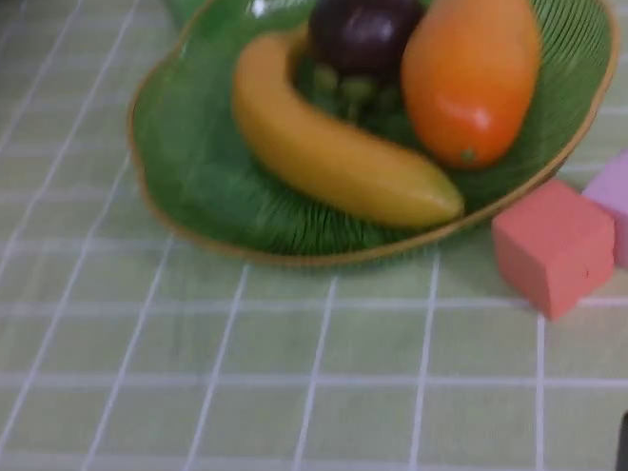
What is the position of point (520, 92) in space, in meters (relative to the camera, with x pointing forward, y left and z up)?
(0.397, -0.095, 0.066)

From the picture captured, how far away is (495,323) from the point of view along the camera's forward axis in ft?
1.206

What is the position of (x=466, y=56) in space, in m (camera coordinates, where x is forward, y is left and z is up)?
(0.391, -0.069, 0.081)

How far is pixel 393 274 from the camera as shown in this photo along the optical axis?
1.317 ft

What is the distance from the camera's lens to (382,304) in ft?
1.283

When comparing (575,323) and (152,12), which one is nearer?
(575,323)

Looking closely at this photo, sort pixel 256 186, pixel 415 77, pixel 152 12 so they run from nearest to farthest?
pixel 415 77 → pixel 256 186 → pixel 152 12

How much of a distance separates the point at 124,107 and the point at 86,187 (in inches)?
2.81

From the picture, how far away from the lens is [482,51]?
391 millimetres

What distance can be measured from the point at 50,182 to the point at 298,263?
210mm

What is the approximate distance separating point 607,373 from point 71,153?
0.344 m

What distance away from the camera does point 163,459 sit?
367 millimetres

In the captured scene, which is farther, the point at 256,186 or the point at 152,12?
the point at 152,12

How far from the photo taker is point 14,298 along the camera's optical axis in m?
0.459

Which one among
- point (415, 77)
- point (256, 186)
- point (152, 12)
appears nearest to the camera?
point (415, 77)

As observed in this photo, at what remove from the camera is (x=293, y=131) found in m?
0.419

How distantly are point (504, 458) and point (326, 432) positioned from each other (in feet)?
0.241

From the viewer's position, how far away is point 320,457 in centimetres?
34.7

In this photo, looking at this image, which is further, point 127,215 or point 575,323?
point 127,215

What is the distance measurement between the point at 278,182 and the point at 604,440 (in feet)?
0.713

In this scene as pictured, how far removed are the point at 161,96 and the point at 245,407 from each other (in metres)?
0.196

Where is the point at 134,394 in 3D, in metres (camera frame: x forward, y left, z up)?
(0.395, 0.082, -0.073)

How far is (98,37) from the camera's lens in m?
0.612
